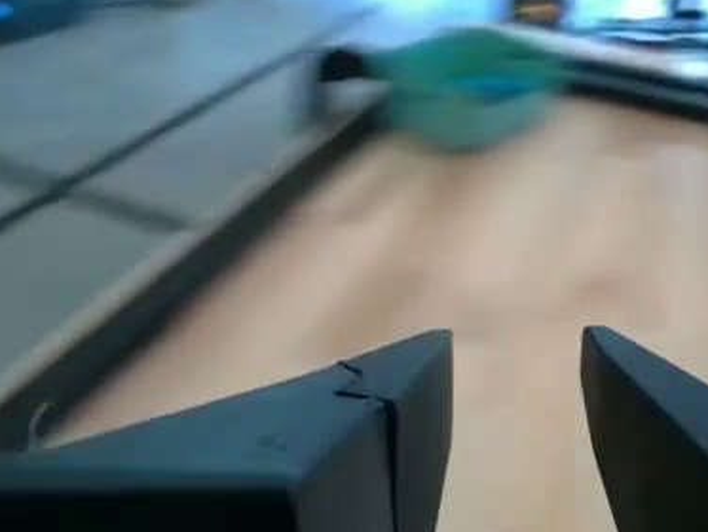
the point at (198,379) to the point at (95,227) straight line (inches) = 67.5
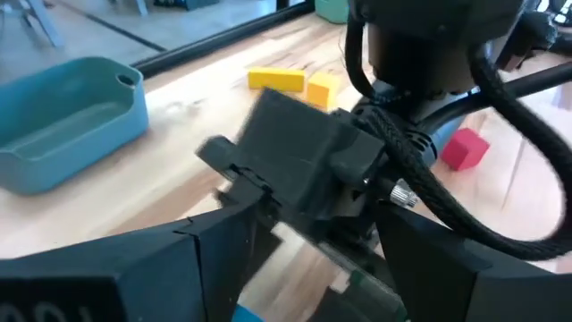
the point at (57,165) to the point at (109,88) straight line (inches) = 4.8
